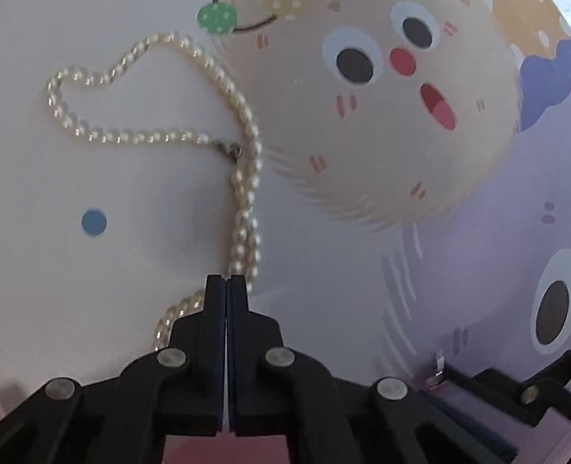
Q1. From where this photo was taken, how far away is the surface at (325, 52)? Tell me briefly.
A1. 14.4cm.

Q2. Quick check: how far is the surface at (268, 397) from the surface at (325, 52)? Answer in a sentence.
A2. I get 13.6cm.

Q3. What's the distance from my viewpoint to the surface at (97, 120)? Answer in a sentence.
A3. It's about 12.5cm away.

Q4. Is the surface at (268, 397) at a shallower depth than the surface at (343, 124)?
A4. yes

